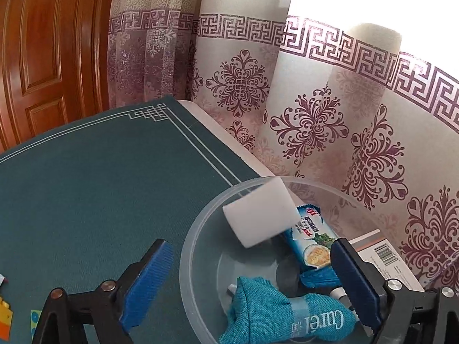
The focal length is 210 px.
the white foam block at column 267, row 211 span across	0.056 m
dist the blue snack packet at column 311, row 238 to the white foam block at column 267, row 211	0.049 m
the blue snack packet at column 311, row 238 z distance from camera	0.181 m
